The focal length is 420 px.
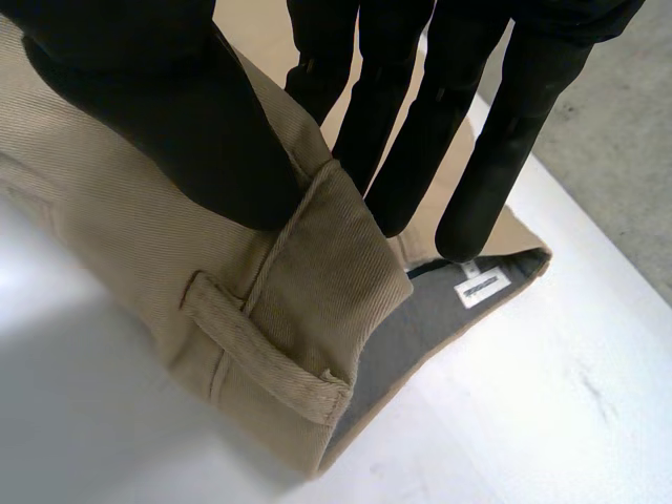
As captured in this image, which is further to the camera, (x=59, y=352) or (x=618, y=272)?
(x=618, y=272)

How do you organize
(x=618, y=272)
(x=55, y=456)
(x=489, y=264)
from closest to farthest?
1. (x=55, y=456)
2. (x=489, y=264)
3. (x=618, y=272)

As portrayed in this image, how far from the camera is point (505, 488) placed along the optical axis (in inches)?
8.04

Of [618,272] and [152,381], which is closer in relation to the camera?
[152,381]

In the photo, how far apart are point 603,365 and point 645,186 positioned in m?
0.36

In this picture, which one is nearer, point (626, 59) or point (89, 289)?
point (89, 289)

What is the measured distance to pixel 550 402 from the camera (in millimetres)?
268

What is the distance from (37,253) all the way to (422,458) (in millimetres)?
180

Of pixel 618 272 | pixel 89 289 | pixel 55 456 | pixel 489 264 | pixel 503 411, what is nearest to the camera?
pixel 55 456

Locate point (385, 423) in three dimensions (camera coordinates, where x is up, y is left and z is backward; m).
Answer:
(-0.079, -0.024, -0.187)

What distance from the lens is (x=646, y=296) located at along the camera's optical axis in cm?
55.0

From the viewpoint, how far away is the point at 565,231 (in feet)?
1.65

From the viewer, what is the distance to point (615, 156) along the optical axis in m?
0.58

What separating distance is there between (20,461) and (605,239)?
0.69m

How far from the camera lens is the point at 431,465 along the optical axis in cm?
18.8

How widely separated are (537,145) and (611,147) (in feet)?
0.32

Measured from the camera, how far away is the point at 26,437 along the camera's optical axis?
0.396ft

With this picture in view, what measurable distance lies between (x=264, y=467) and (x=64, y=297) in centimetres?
9.4

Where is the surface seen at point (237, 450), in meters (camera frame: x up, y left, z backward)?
(-0.073, 0.034, -0.148)

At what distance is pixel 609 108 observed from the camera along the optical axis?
22.34 inches

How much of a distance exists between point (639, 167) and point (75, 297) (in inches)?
26.72

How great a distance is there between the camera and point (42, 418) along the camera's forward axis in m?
0.12

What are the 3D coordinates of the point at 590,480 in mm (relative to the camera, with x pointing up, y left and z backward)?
(-139, -155, -246)
